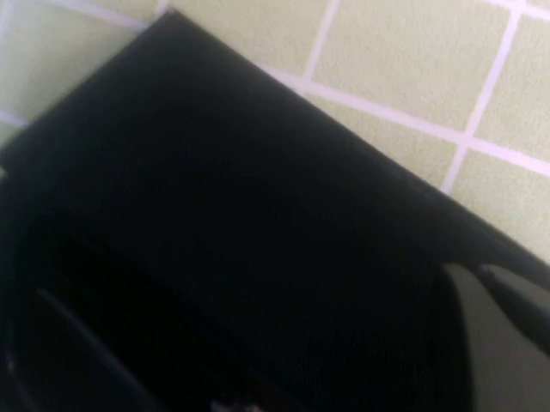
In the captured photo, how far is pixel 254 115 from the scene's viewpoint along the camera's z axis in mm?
156

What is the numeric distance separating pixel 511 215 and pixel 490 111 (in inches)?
1.23

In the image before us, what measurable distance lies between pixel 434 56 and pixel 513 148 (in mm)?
36

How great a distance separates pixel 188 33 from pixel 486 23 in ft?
0.29

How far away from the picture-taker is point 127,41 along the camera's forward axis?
16.5 centimetres

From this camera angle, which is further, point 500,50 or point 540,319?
point 500,50

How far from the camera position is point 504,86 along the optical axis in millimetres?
153

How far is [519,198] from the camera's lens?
0.489ft

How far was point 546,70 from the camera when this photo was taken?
0.498ft

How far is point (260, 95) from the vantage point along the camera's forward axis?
156mm

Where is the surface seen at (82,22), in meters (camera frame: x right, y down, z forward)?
(-0.061, -0.063, 0.169)

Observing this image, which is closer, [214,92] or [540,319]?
[540,319]

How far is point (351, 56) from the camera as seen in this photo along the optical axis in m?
0.16

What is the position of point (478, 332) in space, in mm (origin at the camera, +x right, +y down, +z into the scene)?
(35, 19, 88)

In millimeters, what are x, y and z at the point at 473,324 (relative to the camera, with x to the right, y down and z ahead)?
(35, 19, 91)

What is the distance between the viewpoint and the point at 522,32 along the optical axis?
153mm

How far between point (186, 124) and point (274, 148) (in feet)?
0.09

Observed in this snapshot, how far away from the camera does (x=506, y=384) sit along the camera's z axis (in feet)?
0.24

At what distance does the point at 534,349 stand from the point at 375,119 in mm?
88

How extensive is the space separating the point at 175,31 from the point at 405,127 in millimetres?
76
